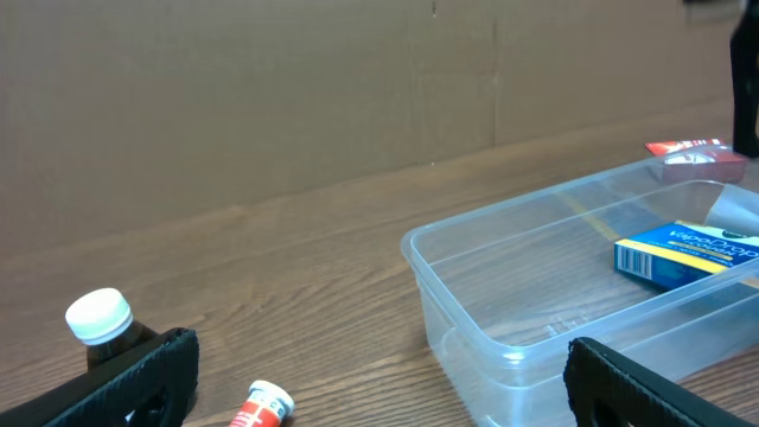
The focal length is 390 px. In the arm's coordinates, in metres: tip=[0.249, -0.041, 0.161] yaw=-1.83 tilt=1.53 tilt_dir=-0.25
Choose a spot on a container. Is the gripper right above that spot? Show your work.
Container: pixel (523, 288)
Where the gripper would land: below the picture
Offset right in the picture ≈ 0.111 m
Offset up in the picture ≈ 0.207 m
Picture right, in the arm's axes = (cos(yaw), sin(yaw)) = (cos(-1.83), sin(-1.83)) = (-0.256, -0.967)
Picture up, in the arm's axes = (-sin(yaw), cos(yaw)) = (0.967, -0.256)
Move = offset right × picture right + offset up × picture up = 0.111 × (-0.256, -0.967) + 0.207 × (0.967, -0.256) = (0.172, -0.160) m
Target = tip + move = (0.249, -0.041) + (0.172, -0.160) = (0.421, -0.201) m
Distance to move = √(0.172² + (-0.160)²) = 0.235 m
Lined up (within 0.02 m)? 0.235 ≥ 0.02, so no
